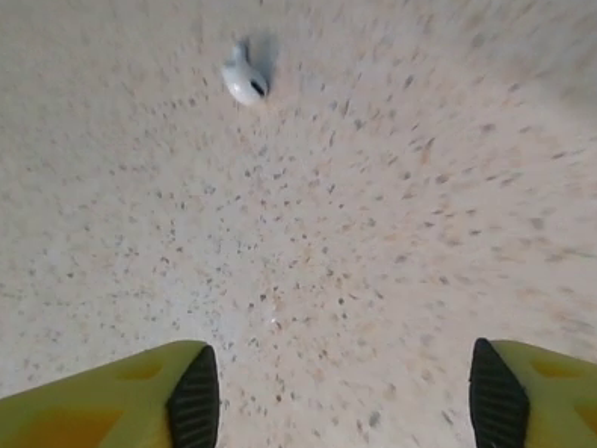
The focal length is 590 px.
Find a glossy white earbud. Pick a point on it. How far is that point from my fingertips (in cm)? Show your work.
Where the fingertips would meet: pixel (343, 370), depth ~ 9.3 cm
Glossy white earbud: pixel (247, 84), depth ~ 25.2 cm
Forward = object depth - fingertip depth = 25.2 - 9.3 = 15.9 cm
Right of the fingertips ~ -3.9 cm
Down from the fingertips ~ -6.3 cm
Distance = sqrt(forward**2 + right**2 + down**2) = sqrt(15.9**2 + (-3.9)**2 + (-6.3)**2) = 17.5 cm
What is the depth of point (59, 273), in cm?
31.4
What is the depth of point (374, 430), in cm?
20.1
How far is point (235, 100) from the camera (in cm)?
26.9
